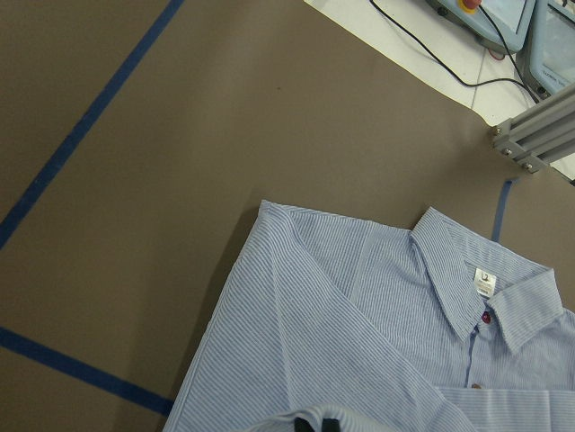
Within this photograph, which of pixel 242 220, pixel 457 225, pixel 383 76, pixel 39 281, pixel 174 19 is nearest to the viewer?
pixel 39 281

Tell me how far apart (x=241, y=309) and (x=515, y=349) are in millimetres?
280

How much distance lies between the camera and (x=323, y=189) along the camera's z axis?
0.39 meters

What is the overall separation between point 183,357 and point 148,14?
0.964 feet

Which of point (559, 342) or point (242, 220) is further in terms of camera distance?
point (559, 342)

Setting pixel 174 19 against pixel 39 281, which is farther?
pixel 174 19

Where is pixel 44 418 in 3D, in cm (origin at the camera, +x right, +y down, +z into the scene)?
(-15.2, 12.5, 26.0)

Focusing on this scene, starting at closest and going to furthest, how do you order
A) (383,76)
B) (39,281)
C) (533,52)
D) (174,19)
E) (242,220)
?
(39,281) → (242,220) → (174,19) → (383,76) → (533,52)

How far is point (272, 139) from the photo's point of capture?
0.38m

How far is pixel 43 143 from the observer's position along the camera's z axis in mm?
307

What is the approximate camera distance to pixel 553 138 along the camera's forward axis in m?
0.44

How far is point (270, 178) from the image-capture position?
1.211ft

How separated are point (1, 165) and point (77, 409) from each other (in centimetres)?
17.5

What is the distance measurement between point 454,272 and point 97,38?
1.258 ft

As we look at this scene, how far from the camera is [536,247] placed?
1.543 ft

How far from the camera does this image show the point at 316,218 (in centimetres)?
37.0

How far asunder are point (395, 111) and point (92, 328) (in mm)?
353

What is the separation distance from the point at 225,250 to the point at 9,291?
0.487 feet

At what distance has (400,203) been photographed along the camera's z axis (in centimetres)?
41.5

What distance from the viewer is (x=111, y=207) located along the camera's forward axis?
31.2cm

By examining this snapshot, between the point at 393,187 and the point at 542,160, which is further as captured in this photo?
the point at 542,160

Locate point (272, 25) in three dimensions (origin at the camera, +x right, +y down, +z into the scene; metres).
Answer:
(-0.015, -0.194, 0.420)

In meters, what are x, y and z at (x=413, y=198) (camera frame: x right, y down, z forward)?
(0.127, -0.020, 0.424)
